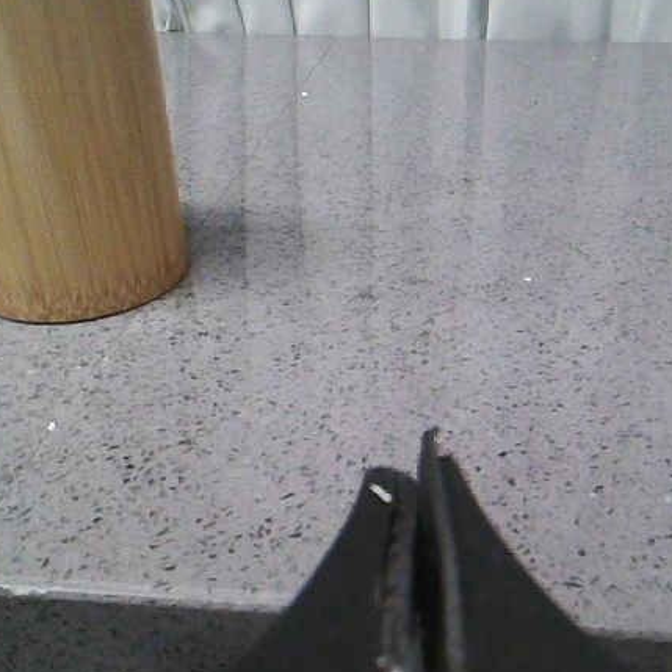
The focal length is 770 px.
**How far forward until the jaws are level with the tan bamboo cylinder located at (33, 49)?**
Something like 5.9in.

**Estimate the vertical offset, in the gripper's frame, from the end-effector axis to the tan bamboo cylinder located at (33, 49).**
Move the gripper 2.5in up.

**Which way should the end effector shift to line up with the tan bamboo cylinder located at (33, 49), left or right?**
Left, that's it.

